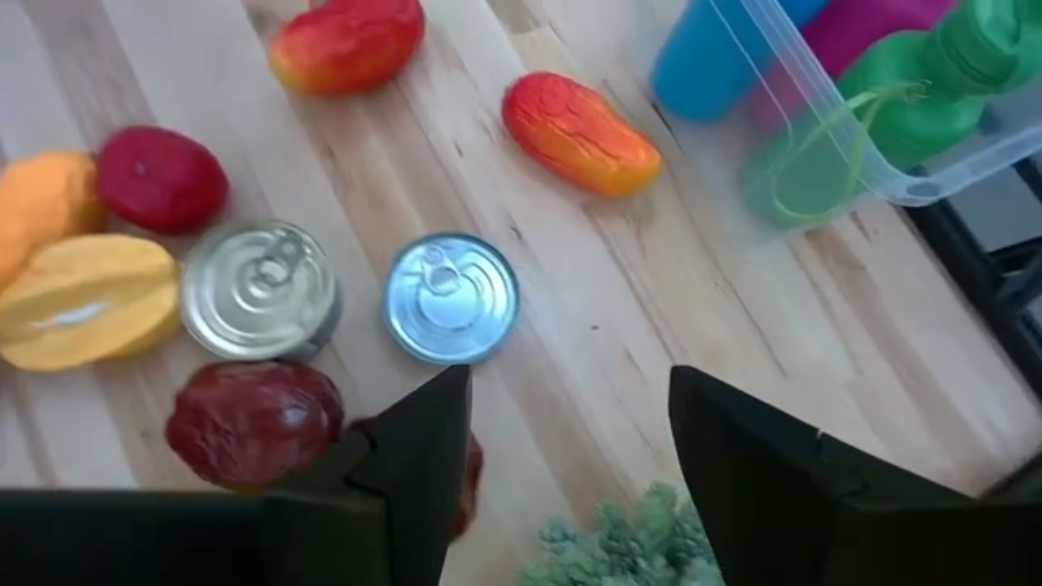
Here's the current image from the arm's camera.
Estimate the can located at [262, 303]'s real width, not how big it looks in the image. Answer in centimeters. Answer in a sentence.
The breadth of the can located at [262, 303] is about 8.7 centimeters.

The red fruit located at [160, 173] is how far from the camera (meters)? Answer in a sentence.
The camera is separated from the red fruit located at [160, 173] by 0.305 meters.

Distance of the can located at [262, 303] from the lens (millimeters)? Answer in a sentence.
Looking through the camera, the can located at [262, 303] is about 308 millimeters away.

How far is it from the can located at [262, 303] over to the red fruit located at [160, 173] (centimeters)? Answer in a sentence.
The straight-line distance between the can located at [262, 303] and the red fruit located at [160, 173] is 9.6 centimeters.

